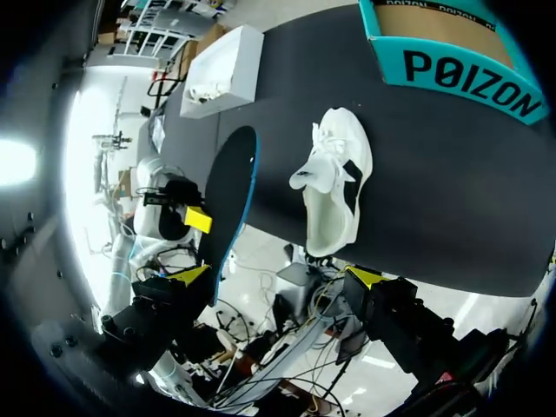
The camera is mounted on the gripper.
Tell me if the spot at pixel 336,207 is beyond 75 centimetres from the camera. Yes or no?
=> No.
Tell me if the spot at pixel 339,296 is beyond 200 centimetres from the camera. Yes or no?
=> No.
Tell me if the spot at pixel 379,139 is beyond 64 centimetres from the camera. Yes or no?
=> No.
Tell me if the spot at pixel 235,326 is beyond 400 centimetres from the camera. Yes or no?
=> No.
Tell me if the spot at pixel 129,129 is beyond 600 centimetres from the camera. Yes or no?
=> No.
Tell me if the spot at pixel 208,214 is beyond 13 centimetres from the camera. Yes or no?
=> Yes.
